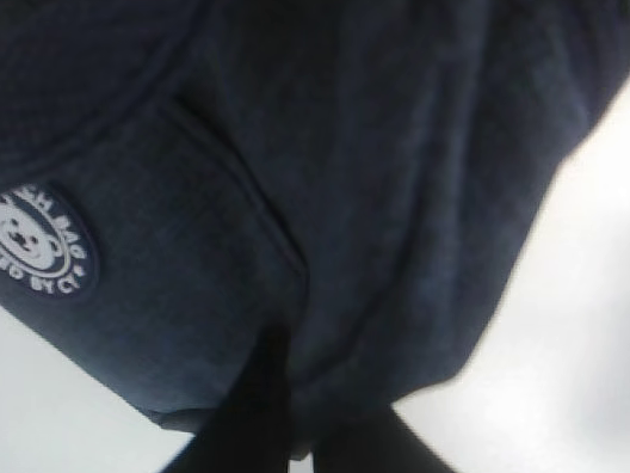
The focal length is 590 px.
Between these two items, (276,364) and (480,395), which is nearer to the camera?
(276,364)

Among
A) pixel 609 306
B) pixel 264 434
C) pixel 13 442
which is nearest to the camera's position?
pixel 264 434

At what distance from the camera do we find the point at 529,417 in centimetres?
24.9

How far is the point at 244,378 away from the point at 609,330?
0.218 meters

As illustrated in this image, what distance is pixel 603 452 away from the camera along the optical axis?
0.259 meters

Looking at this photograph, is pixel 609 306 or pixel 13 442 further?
pixel 609 306

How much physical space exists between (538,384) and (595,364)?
0.030m

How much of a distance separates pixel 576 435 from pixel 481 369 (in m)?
0.052

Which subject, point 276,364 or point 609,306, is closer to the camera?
point 276,364

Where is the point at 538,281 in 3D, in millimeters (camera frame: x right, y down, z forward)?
(95, 19, 255)

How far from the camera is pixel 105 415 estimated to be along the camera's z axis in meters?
0.200

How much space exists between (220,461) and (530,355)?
0.205 metres

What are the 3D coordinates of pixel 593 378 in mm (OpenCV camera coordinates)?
(119, 60, 260)

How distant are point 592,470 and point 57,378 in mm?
217

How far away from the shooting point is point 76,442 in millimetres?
197

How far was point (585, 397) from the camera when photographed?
258mm

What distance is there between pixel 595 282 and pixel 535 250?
0.033 m

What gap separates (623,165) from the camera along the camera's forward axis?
0.271 m

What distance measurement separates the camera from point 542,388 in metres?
0.252

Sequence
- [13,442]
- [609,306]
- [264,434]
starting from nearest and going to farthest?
1. [264,434]
2. [13,442]
3. [609,306]

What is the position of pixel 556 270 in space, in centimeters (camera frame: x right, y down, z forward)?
(10.3, 1.4, 25.8)

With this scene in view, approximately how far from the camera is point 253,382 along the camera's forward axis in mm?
95

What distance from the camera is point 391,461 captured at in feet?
0.246
